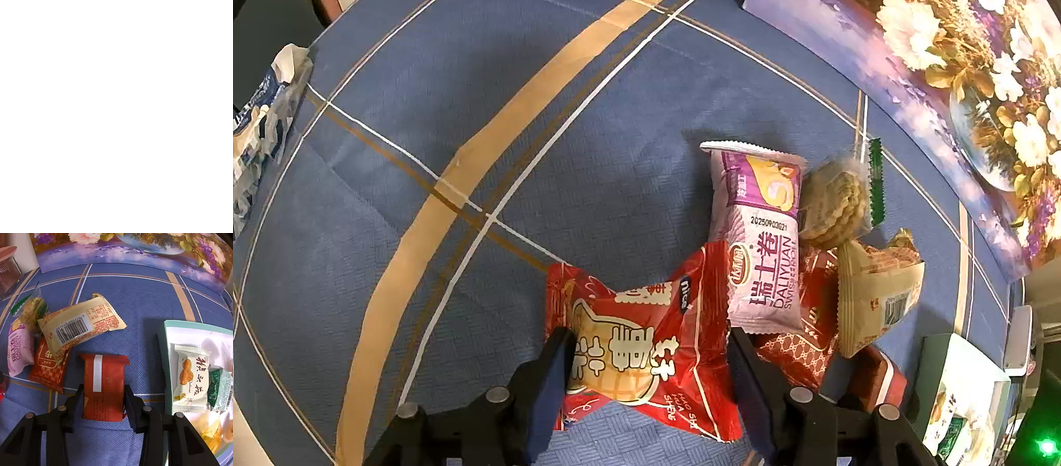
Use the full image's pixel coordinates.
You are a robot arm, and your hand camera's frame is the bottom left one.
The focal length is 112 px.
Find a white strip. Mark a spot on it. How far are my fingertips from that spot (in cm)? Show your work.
Where the fingertips would meet: at (104, 388), depth ≈ 12.9 cm
White strip: at (97, 373), depth ≈ 11.0 cm
Forward = object depth - fingertip depth = 11.0 - 12.9 = -1.9 cm
Right of the fingertips ≈ -0.6 cm
Down from the fingertips ≈ -2.0 cm
Total distance = sqrt(forward^2 + right^2 + down^2) = sqrt((-1.9)^2 + (-0.6)^2 + (-2.0)^2) = 2.8 cm
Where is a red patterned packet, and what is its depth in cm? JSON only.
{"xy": [48, 367], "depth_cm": 13.1}
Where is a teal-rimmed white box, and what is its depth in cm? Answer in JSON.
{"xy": [162, 342], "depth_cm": 12.4}
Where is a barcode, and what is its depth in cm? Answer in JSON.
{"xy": [81, 327], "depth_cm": 11.3}
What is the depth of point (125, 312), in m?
0.159
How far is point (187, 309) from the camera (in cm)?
15.3
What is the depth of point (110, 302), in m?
0.167
